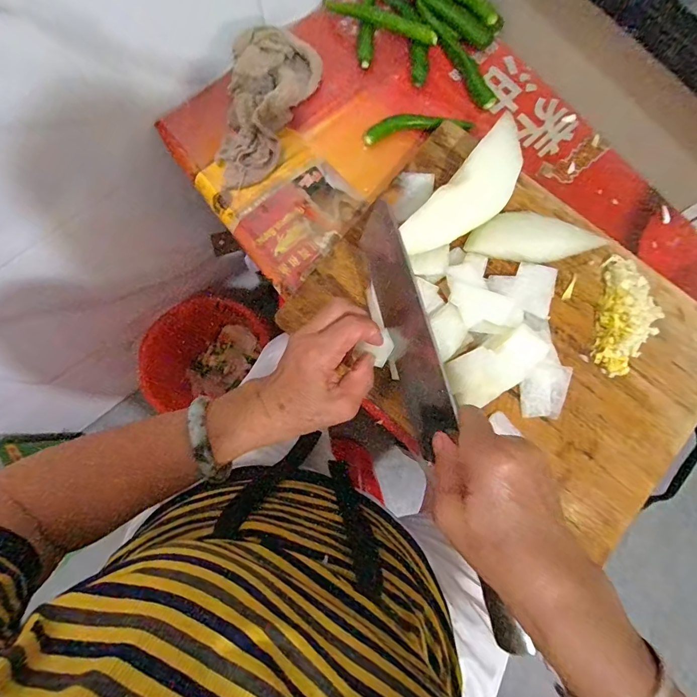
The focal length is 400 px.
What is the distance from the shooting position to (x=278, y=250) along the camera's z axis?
1.461 ft

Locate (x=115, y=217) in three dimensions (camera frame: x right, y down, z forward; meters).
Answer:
(-0.324, -0.182, 0.557)

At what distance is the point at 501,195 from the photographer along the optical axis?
395 millimetres

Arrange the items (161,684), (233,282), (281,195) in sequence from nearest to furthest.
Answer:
1. (161,684)
2. (281,195)
3. (233,282)

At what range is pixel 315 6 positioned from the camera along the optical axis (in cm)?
48.0

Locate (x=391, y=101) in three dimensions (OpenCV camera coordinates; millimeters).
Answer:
(51, -290, 472)

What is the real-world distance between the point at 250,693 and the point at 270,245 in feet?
1.251

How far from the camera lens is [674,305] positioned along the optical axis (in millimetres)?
418

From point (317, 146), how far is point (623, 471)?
474 mm

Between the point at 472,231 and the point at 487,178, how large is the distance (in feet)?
0.164

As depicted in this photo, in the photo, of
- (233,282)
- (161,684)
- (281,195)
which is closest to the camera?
(161,684)

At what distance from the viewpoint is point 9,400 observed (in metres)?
0.744

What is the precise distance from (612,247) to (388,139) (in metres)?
0.271

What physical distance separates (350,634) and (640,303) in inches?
15.53

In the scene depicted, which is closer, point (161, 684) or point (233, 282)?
point (161, 684)

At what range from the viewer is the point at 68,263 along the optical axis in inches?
22.39

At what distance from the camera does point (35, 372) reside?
2.411 feet

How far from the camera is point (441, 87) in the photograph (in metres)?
0.466

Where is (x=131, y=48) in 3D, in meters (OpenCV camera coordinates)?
(-0.222, -0.308, 0.410)

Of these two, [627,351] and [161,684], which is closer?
[161,684]

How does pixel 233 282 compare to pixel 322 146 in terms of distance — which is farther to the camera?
pixel 233 282

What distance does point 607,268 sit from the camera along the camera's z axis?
0.419 meters

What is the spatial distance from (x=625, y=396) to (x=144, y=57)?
0.609 m
